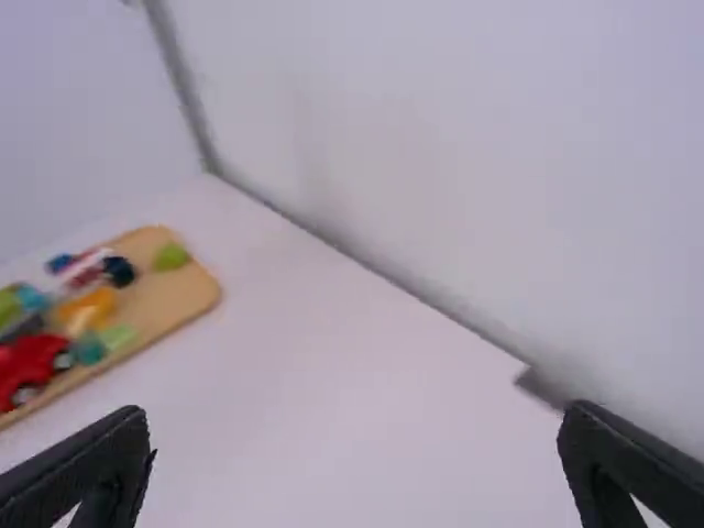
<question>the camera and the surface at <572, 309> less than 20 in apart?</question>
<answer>yes</answer>
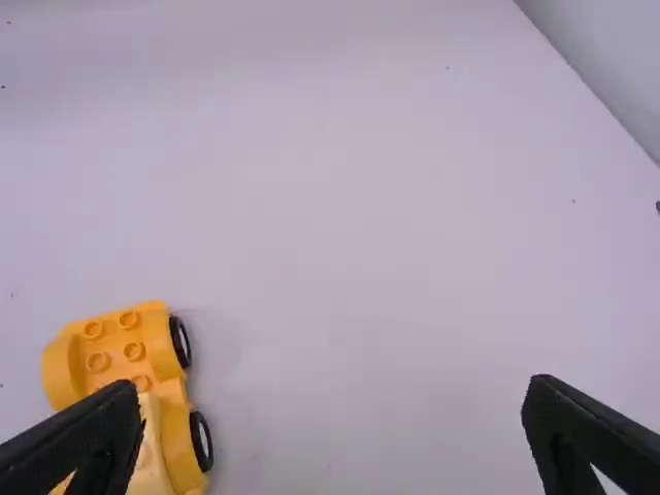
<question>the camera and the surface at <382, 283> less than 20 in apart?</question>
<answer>yes</answer>
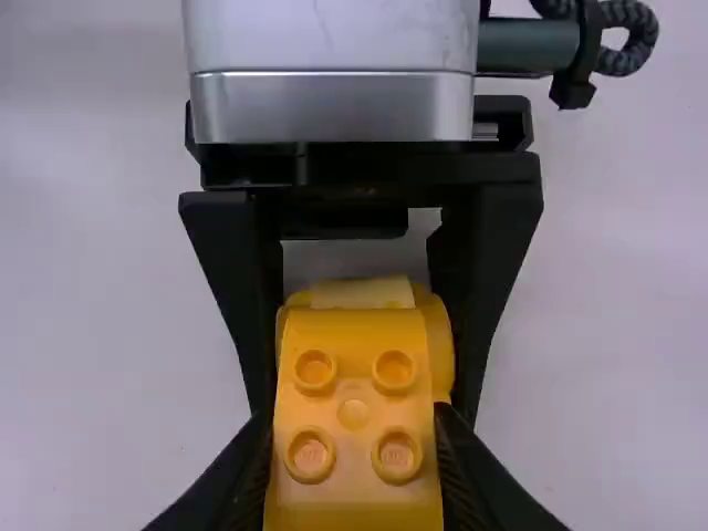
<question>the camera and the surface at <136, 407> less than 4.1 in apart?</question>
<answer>no</answer>
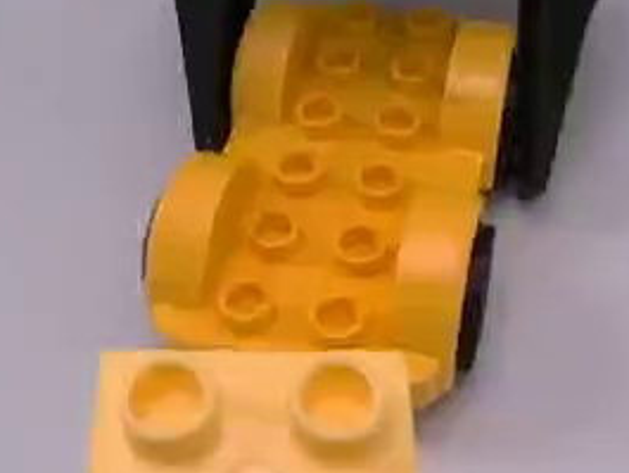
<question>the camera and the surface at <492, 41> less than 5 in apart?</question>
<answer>no</answer>
